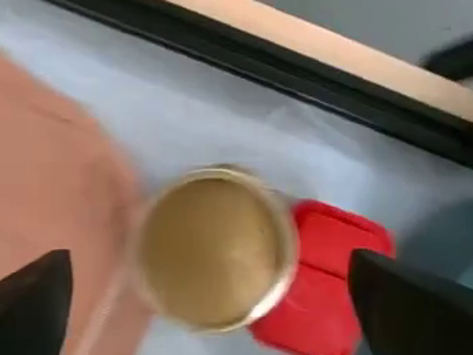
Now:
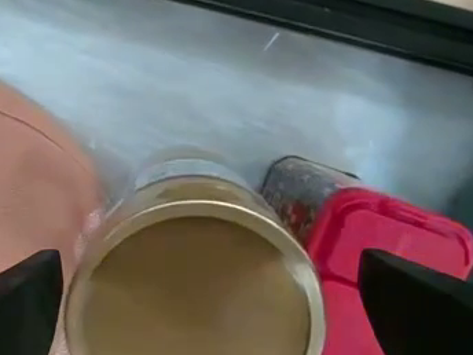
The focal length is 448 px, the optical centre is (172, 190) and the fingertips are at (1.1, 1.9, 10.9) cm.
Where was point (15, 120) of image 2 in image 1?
[89, 135]
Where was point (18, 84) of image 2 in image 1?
[95, 112]
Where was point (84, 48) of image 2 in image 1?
[145, 92]
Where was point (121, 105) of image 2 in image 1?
[167, 137]
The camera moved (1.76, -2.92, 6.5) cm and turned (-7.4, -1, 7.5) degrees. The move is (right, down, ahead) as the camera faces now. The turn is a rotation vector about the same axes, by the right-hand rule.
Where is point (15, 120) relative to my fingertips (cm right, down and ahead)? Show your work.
In image 1: (89, 135)
Lens distortion: small
With the camera's turn undone = (89, 135) rotated by (7.4, 1, -7.5) degrees = (85, 87)
Disparity in x = 85 - 15 = 70 px
Pixels from centre = 85 - 172 = -87 px
Depth = (focal length * move right - pixels from centre * move ahead) / disparity = (448 * 1.76 - (-87) * 6.5) / 70 = (788.48 - (-565.5)) / 70 = 1353.98 / 70 = 19.3 cm
Right of the camera = (x - centre x) * depth / focal length = (15 - 172) * 19.3 / 448 = -6.8 cm
Down from the camera = (y - centre y) * depth / focal length = (120 - 190) * 19.3 / 448 = -3.0 cm
From the fingertips = (right, down, depth) - fingertips = (-6.8, -3.0, 19.3) - (1.1, 1.9, 10.9) = (-7.9, -4.9, 8.4) cm
Between the fingers? no
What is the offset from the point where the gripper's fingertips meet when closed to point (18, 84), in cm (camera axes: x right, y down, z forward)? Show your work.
In image 1: (95, 112)
Lens distortion: small
With the camera's turn undone = (95, 112) rotated by (7.4, 1, -7.5) degrees = (87, 62)
Disparity in x = 87 - 18 = 69 px
Pixels from centre = 87 - 172 = -85 px
Depth = (focal length * move right - pixels from centre * move ahead) / disparity = (448 * 1.76 - (-85) * 6.5) / 69 = (788.48 - (-552.5)) / 69 = 1340.98 / 69 = 19.4 cm
Right of the camera = (x - centre x) * depth / focal length = (18 - 172) * 19.4 / 448 = -6.7 cm
Down from the camera = (y - centre y) * depth / focal length = (84 - 190) * 19.4 / 448 = -4.6 cm
From the fingertips = (right, down, depth) - fingertips = (-6.7, -4.6, 19.4) - (1.1, 1.9, 10.9) = (-7.8, -6.5, 8.5) cm
Between the fingers? no
